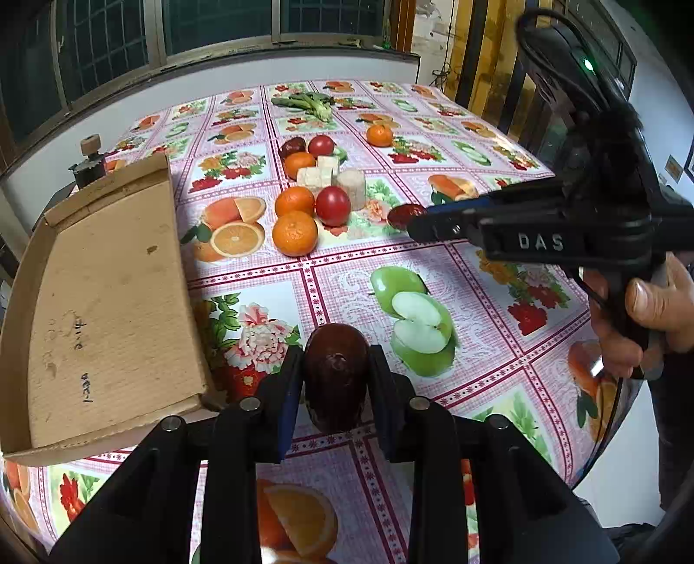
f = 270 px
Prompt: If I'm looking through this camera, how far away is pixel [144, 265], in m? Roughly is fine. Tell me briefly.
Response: Along the camera's viewing axis, pixel [144, 265] is 0.18 m out.

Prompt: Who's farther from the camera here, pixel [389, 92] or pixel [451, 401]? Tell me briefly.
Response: Checking pixel [389, 92] against pixel [451, 401], the farther from the camera turns out to be pixel [389, 92].

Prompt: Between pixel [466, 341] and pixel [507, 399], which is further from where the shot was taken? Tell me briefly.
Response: Measured from the camera, the farther of pixel [507, 399] and pixel [466, 341] is pixel [466, 341].

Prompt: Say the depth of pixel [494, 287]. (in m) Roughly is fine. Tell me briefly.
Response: The z-distance from the camera to pixel [494, 287] is 0.19 m.

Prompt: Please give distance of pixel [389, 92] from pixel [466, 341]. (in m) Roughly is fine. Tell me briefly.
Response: The actual distance between pixel [389, 92] and pixel [466, 341] is close to 0.65 m.

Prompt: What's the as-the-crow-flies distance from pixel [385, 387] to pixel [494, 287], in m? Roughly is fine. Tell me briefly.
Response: In the real scene, pixel [385, 387] and pixel [494, 287] are separated by 0.16 m, point to point.

